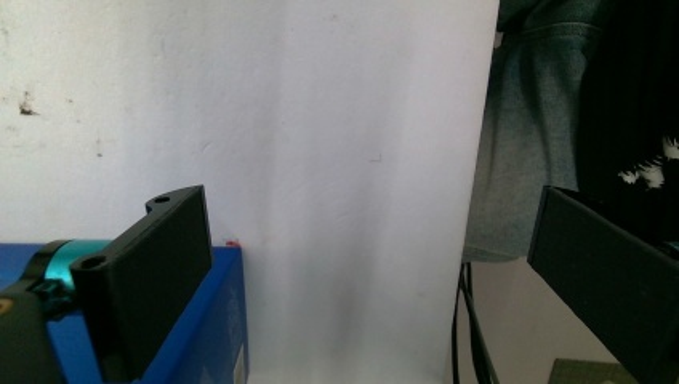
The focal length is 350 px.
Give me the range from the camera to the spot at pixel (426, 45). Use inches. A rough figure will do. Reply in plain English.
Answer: The spot at pixel (426, 45) is at a depth of 8 in.
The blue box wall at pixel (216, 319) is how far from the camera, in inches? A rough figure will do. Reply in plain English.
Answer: The camera sees the blue box wall at pixel (216, 319) at a depth of 7 in.
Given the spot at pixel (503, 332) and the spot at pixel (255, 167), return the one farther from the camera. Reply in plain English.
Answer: Depth comparison of the spot at pixel (503, 332) and the spot at pixel (255, 167): the farther is the spot at pixel (503, 332).
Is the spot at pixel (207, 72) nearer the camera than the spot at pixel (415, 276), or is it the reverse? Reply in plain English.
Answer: Comparing the spot at pixel (207, 72) and the spot at pixel (415, 276), the smaller distance from the camera belongs to the spot at pixel (207, 72).
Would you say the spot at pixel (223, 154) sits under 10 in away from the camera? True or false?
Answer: true
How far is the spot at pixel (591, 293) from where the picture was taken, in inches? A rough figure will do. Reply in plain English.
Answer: The z-distance from the camera to the spot at pixel (591, 293) is 3 in.
